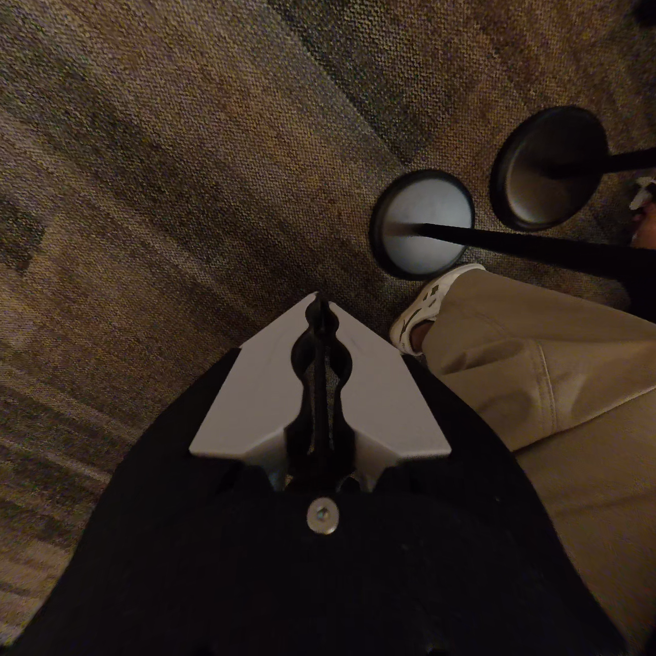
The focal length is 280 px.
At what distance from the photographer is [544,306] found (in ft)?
0.780

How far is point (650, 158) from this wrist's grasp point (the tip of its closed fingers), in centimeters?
61.4

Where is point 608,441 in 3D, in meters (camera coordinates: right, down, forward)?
(0.164, 0.067, 0.161)

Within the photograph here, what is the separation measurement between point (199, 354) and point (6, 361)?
1.563ft

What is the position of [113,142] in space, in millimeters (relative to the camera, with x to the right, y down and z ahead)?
(-424, -366, 544)

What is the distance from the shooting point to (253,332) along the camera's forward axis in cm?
72.3

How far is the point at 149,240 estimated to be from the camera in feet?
2.028

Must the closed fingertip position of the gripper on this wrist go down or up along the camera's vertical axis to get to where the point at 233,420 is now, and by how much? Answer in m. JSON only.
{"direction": "down", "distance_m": 0.039}

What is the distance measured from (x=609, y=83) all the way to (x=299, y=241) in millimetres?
723

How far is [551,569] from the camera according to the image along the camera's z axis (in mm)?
47

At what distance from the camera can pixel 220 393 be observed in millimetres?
80

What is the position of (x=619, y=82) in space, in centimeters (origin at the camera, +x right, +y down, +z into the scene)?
(60.6, -51.1, 57.2)

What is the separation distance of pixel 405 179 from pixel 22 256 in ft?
2.819

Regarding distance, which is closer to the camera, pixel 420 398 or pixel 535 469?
pixel 420 398

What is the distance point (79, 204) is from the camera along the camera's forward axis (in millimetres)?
580

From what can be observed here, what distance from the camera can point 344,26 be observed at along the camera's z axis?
50.6 cm

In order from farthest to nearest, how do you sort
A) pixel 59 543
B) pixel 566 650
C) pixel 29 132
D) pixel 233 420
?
pixel 59 543 → pixel 29 132 → pixel 233 420 → pixel 566 650

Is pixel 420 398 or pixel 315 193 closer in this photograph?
pixel 420 398

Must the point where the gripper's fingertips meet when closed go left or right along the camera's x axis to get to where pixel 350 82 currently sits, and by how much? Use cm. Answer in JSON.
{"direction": "right", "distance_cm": 4.4}

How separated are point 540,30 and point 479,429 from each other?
2.753ft

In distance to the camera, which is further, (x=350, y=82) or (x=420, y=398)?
(x=350, y=82)

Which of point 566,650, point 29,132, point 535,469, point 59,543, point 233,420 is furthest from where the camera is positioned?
point 59,543

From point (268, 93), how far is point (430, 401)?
67.6 cm

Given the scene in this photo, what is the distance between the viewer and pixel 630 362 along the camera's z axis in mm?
171

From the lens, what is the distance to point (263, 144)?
1.859 ft

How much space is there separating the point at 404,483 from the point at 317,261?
640 mm

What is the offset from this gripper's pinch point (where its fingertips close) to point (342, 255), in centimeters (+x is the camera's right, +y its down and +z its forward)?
(3.5, -16.2, 51.3)
